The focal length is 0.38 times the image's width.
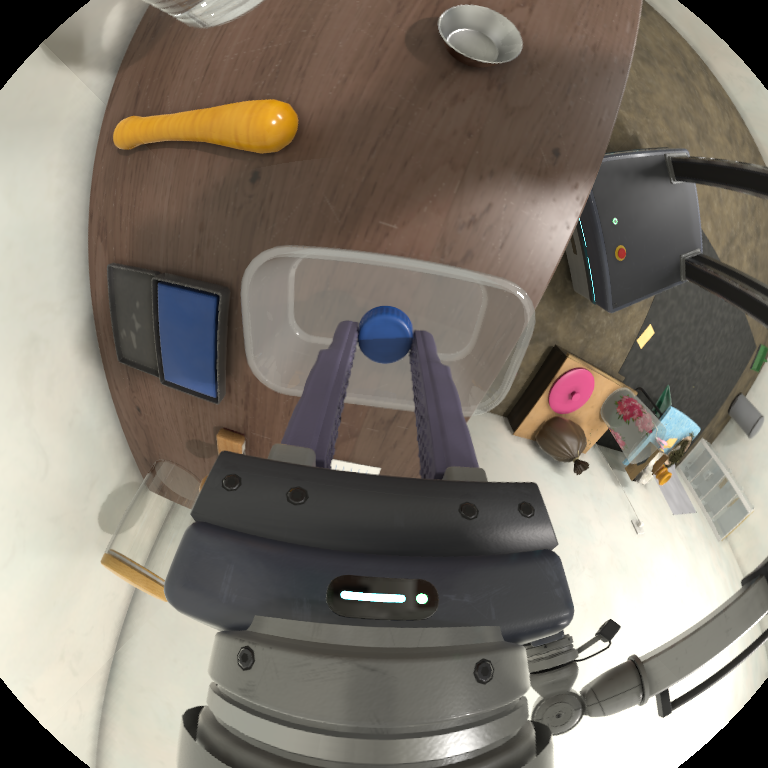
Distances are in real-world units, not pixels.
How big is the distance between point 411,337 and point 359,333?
2.8cm

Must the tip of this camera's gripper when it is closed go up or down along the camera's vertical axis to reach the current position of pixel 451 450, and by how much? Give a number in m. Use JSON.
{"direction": "down", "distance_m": 0.047}

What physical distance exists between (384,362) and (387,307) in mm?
31

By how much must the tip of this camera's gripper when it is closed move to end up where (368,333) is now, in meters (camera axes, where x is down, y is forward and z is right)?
(-0.001, -0.012, -0.009)

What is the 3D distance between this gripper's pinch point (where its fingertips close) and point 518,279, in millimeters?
111

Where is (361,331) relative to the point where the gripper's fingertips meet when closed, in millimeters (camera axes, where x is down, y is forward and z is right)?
(-2, -13, -12)

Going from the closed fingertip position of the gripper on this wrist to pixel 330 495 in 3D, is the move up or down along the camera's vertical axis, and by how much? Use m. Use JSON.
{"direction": "down", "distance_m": 0.050}

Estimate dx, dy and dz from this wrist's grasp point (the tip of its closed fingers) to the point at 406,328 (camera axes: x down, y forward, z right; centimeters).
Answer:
(-0.3, -1.4, 1.2)

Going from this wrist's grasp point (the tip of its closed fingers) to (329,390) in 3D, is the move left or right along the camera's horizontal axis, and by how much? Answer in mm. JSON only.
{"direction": "left", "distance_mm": 20}

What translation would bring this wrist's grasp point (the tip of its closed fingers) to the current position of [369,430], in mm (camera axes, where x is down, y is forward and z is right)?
(70, 106, -14)

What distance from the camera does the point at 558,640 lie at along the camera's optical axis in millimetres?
197

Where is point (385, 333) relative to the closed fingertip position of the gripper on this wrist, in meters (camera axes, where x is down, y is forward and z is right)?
(-0.001, -0.012, 0.000)

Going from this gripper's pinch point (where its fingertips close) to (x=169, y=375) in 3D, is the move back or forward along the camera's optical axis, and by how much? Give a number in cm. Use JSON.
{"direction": "forward", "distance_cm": 5.8}

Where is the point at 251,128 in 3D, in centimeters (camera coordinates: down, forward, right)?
(-14.1, 10.4, -7.3)

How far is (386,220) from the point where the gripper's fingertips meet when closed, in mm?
80

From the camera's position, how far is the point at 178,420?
276mm

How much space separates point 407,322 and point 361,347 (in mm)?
29

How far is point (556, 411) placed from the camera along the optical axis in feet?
3.529

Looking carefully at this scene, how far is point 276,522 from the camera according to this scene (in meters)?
0.050

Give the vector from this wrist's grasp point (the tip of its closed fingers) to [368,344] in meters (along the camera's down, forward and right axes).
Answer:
(0.005, -0.008, -0.009)
